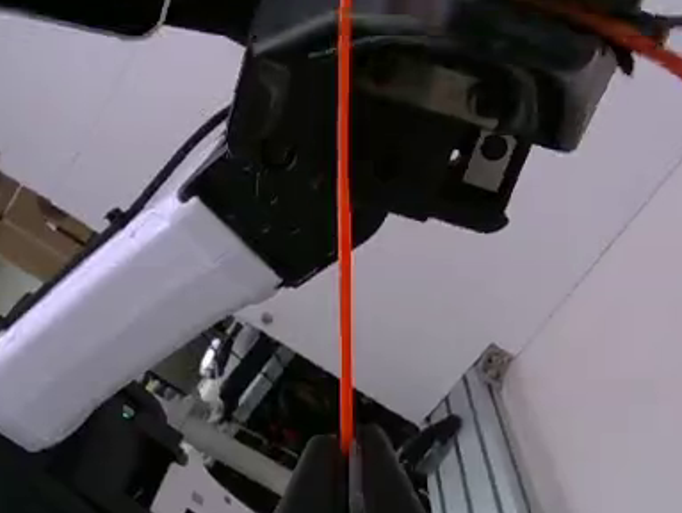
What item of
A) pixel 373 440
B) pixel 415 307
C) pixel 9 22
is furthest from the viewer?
pixel 415 307

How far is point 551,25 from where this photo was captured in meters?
0.064

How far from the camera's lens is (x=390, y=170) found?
0.162 m

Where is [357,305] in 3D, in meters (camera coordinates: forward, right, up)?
(0.896, 0.021, -0.061)

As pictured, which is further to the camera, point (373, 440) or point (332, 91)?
point (332, 91)

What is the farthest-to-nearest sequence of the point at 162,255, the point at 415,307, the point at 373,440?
the point at 415,307
the point at 162,255
the point at 373,440

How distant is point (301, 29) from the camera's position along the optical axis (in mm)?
108

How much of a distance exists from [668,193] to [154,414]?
65.2 cm

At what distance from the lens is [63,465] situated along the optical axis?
36.0 centimetres

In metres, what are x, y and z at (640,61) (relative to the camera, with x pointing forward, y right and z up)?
(0.778, 0.341, 0.222)

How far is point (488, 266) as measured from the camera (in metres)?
0.870

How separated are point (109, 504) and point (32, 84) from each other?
1.947 feet

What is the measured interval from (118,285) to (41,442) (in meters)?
0.105

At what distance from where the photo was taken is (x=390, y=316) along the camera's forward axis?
2.951 ft

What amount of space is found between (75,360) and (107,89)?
1.830ft

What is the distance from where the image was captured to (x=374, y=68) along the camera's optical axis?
5.05 inches

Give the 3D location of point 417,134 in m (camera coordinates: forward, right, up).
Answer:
(0.159, 0.018, 0.028)

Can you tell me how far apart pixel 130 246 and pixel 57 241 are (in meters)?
2.801

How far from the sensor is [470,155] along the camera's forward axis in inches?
6.35

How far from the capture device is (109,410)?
15.43 inches

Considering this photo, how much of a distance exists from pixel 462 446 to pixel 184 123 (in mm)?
499

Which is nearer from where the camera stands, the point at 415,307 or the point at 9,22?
the point at 9,22

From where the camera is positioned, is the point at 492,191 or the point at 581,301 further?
the point at 581,301
